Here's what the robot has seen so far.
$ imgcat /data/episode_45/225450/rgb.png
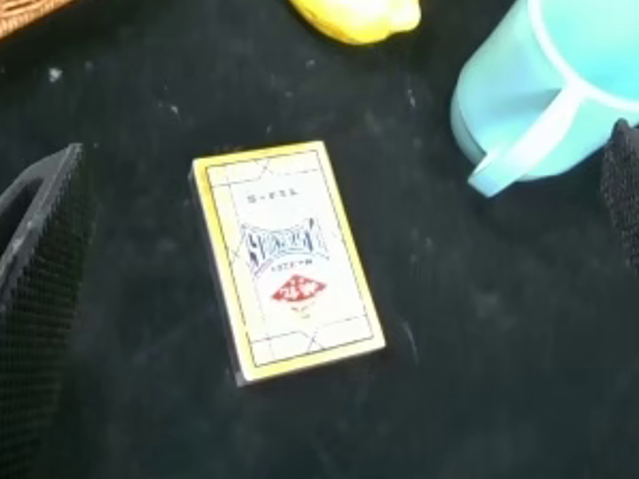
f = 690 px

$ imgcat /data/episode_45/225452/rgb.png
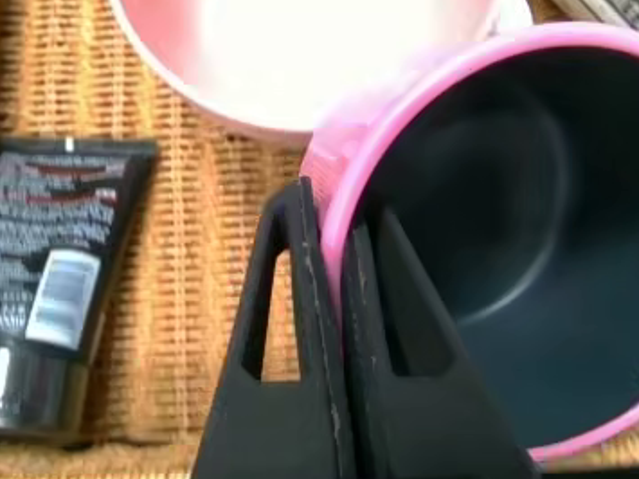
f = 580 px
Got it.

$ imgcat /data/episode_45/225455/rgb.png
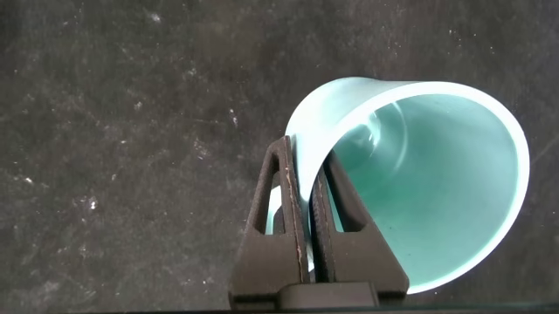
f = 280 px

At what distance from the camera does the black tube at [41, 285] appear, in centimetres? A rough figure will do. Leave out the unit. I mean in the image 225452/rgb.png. 21
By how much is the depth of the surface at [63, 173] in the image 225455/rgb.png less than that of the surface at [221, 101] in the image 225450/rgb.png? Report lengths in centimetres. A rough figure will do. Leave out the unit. 17
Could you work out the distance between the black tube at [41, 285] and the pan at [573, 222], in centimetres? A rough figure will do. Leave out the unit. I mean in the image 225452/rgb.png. 18
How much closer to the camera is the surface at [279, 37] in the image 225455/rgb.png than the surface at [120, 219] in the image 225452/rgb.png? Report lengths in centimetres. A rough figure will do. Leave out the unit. 6
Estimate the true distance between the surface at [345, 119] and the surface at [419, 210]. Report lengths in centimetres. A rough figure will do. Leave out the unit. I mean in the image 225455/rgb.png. 8
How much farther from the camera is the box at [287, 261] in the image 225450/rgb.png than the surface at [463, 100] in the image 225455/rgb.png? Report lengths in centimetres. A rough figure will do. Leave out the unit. 20
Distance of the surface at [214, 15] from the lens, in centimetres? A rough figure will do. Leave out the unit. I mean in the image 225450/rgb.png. 35
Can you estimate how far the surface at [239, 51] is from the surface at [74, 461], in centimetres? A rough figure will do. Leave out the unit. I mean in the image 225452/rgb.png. 18
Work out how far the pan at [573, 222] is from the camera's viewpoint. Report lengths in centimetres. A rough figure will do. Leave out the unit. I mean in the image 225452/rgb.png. 14
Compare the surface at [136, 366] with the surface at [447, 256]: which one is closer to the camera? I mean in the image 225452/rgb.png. surface at [447, 256]
